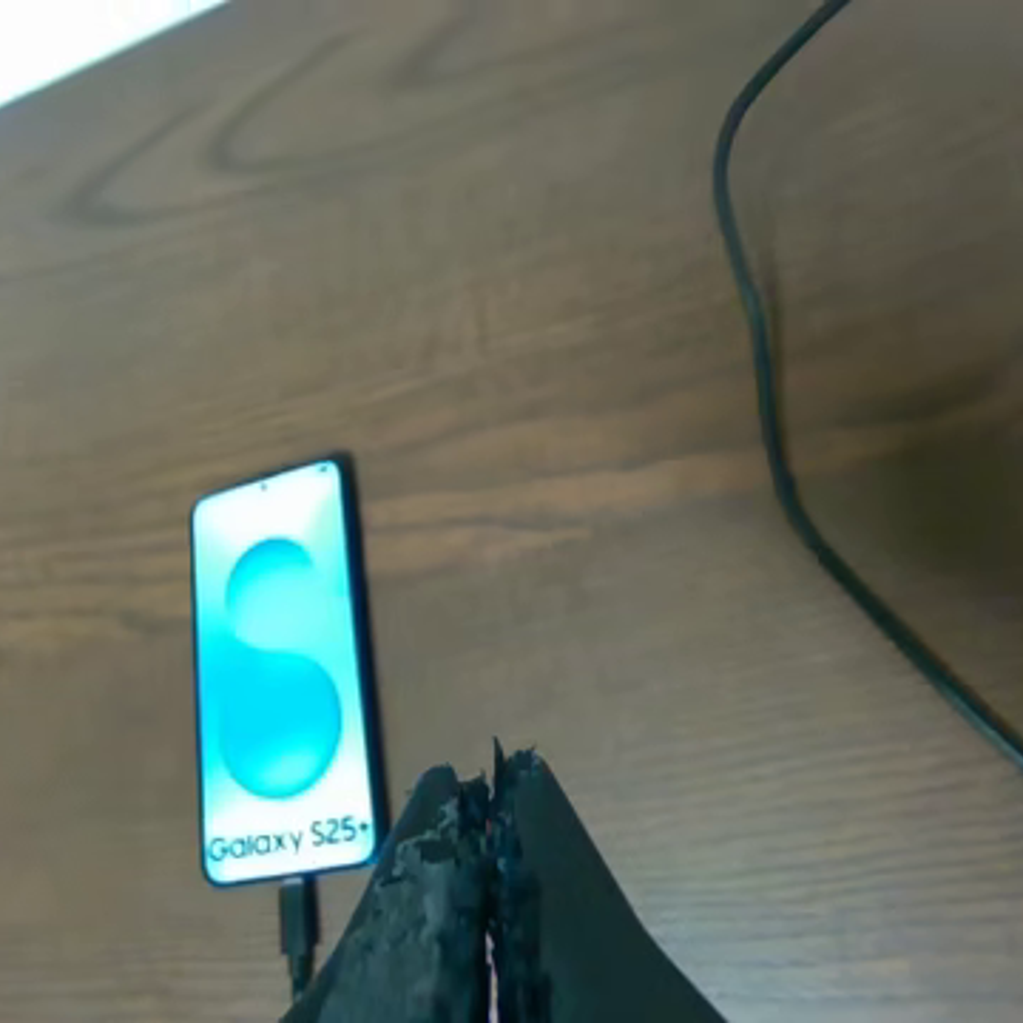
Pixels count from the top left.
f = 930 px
Operator: How long is the phone at its longest point? Answer in mm.
Robot: My estimate is 157 millimeters.
Operator: Quick one: depth of the phone? Answer in mm.
Robot: About 345 millimeters.
